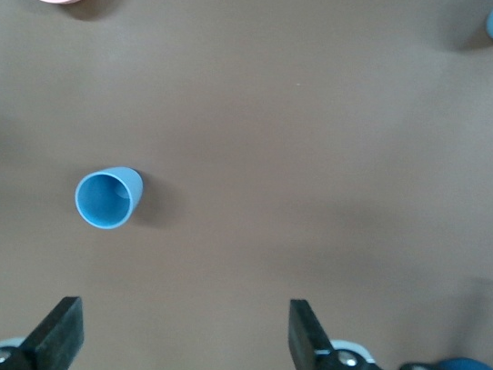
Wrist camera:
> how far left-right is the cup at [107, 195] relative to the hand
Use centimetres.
14.9 cm left
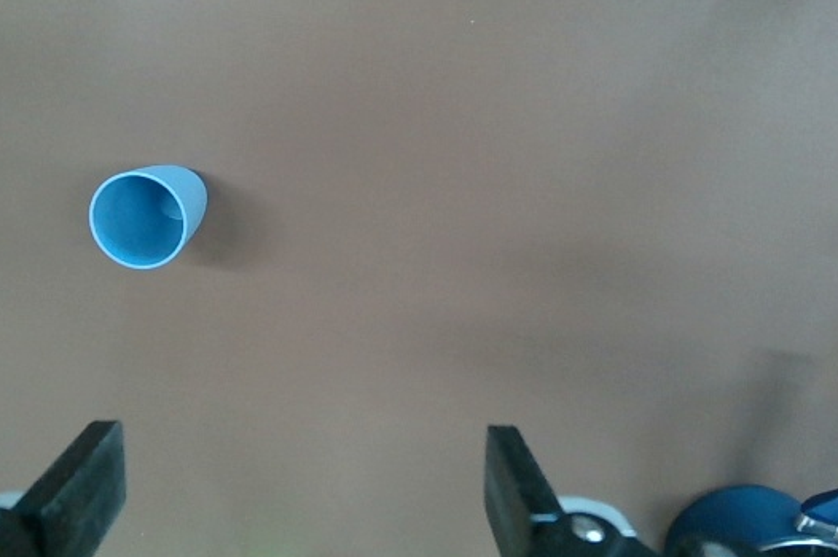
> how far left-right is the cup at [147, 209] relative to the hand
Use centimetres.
17.2 cm left
